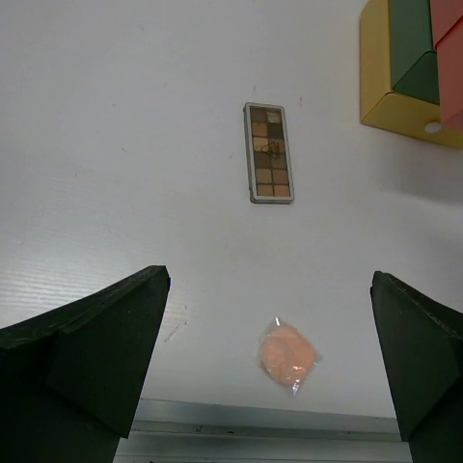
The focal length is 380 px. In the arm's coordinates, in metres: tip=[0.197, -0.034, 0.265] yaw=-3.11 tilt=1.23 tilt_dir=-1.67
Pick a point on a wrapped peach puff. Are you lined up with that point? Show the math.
Wrapped peach puff: pixel (288, 355)
Where the gripper would land if lowered vertically: (190, 328)
Offset right in the image ≈ 0.102 m
Offset up in the image ≈ -0.025 m
Image right, in the arm's axes = (cos(yaw), sin(yaw)) = (cos(-3.11), sin(-3.11)) = (-1.000, -0.032)
Image up, in the arm's axes = (-sin(yaw), cos(yaw)) = (0.032, -1.000)
Move = offset right × image right + offset up × image up = 0.102 × (-1.000, -0.032) + (-0.025) × (0.032, -1.000) = (-0.103, 0.022) m
Target = tip + move = (0.197, -0.034) + (-0.103, 0.022) = (0.094, -0.012) m
Length of the move = √((-0.103)² + 0.022²) = 0.105 m
Lined up (within 0.02 m)? 0.105 ≥ 0.02, so no
